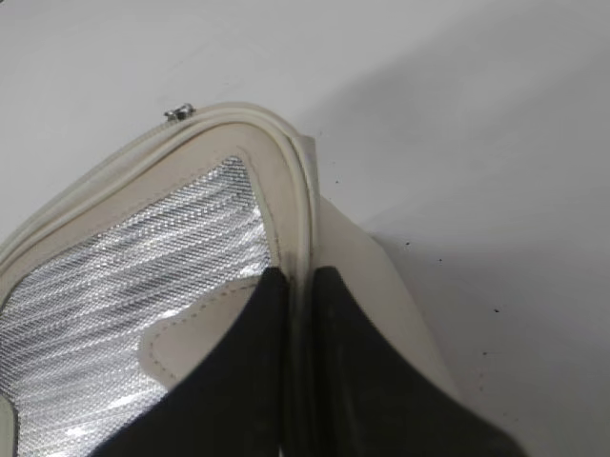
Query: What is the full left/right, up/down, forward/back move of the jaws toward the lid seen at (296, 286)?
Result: Left: 0.001 m, up: 0.010 m, back: 0.005 m.
